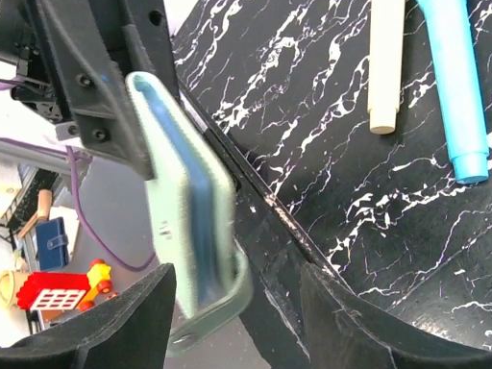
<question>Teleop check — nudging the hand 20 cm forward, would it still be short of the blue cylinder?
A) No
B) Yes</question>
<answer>B</answer>
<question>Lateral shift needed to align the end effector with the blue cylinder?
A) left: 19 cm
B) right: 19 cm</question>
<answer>B</answer>
